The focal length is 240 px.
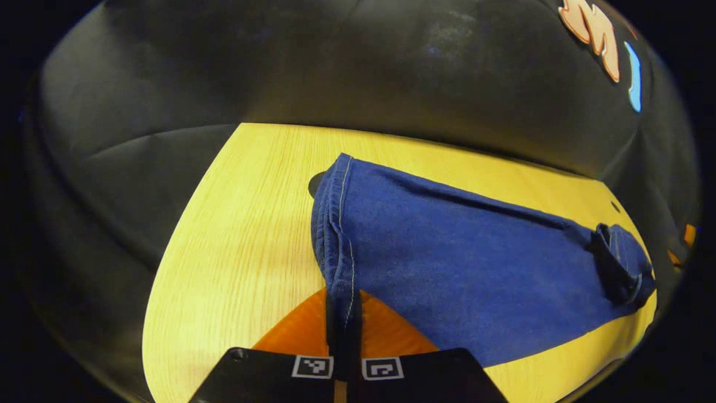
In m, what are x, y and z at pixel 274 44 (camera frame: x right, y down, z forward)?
(-0.096, -0.208, 0.204)

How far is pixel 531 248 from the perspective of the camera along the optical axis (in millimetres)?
211

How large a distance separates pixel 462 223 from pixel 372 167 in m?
0.119

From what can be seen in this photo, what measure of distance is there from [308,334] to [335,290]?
5.7 cm

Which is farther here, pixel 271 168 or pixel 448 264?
pixel 271 168

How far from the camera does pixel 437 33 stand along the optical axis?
19.6cm

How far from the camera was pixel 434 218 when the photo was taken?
0.730 ft

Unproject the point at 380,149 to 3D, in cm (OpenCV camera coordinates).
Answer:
(3.1, -8.1, 31.7)

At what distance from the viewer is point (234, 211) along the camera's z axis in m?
0.204

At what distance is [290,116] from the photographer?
303mm

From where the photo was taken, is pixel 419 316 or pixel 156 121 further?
pixel 156 121

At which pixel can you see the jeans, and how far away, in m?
[467, 273], 0.181 m

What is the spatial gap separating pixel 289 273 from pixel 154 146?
0.338 metres

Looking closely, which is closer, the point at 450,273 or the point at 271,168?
the point at 450,273

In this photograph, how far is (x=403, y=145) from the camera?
334 millimetres

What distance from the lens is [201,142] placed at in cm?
30.0

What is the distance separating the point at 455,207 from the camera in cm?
23.9

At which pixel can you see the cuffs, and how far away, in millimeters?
[337, 237], 190 millimeters

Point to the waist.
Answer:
(618, 270)

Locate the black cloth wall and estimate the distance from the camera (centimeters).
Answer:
(291, 53), 21.8 centimeters

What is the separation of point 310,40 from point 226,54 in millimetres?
107
